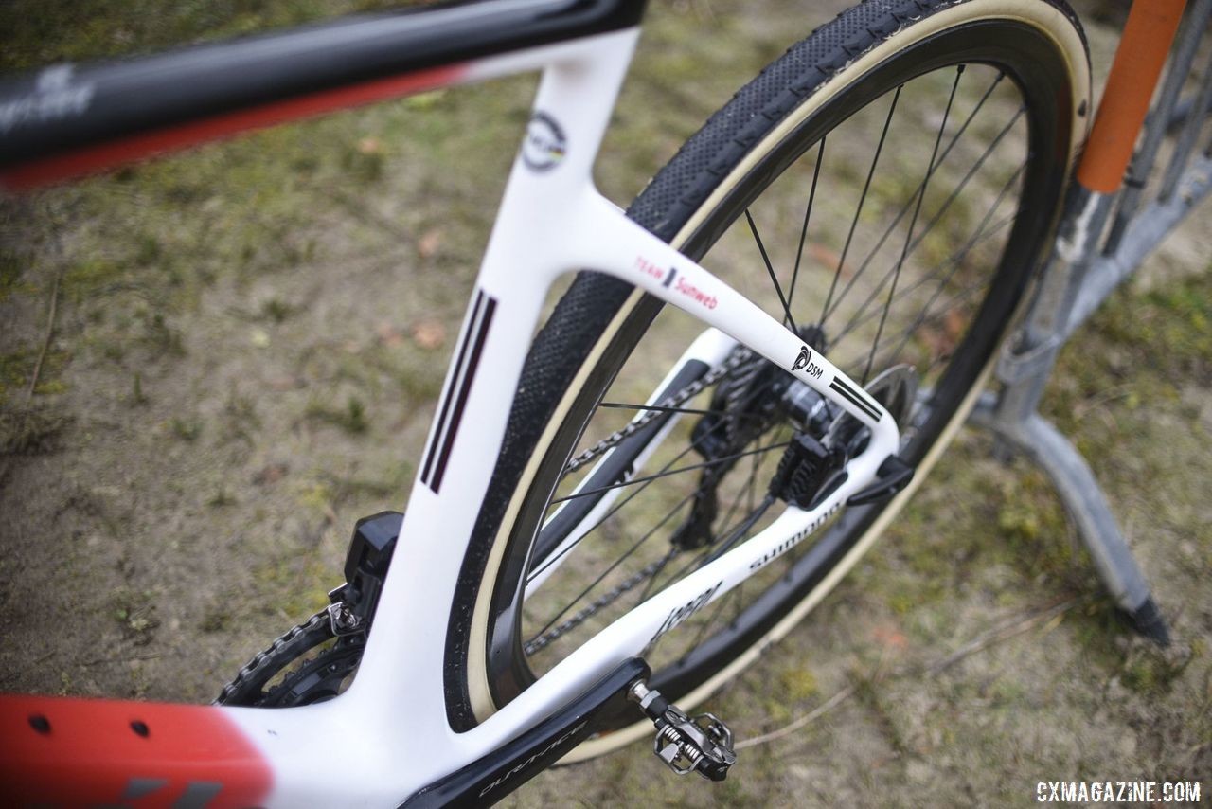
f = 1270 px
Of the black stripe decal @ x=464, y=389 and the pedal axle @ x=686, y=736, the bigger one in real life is the black stripe decal.
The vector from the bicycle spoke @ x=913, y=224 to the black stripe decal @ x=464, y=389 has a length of 46.3 centimetres.
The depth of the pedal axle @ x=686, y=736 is 83.3 centimetres.
